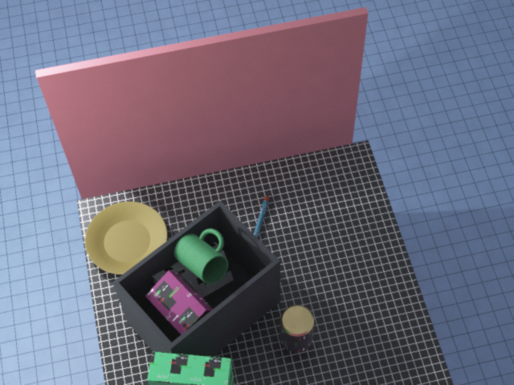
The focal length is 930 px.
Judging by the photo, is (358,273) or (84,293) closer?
(358,273)

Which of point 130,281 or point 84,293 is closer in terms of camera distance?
point 130,281

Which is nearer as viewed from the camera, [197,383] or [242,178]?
[197,383]

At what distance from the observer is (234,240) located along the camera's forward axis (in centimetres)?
214.9

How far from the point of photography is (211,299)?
7.207 feet

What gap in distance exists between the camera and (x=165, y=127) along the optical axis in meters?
2.394

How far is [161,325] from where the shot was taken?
216.7cm

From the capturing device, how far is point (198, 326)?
6.343 feet

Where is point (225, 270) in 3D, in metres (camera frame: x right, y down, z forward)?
(-0.068, 0.169, 2.016)

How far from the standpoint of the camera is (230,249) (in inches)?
87.38

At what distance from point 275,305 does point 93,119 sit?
2.093 ft

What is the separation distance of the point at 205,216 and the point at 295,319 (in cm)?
30.2

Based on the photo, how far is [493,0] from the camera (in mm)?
3546

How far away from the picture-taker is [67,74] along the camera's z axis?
212.9cm

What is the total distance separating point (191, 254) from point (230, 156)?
629mm

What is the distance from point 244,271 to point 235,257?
0.136 ft

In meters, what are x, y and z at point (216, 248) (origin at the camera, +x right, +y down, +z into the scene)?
(-0.091, 0.125, 2.097)
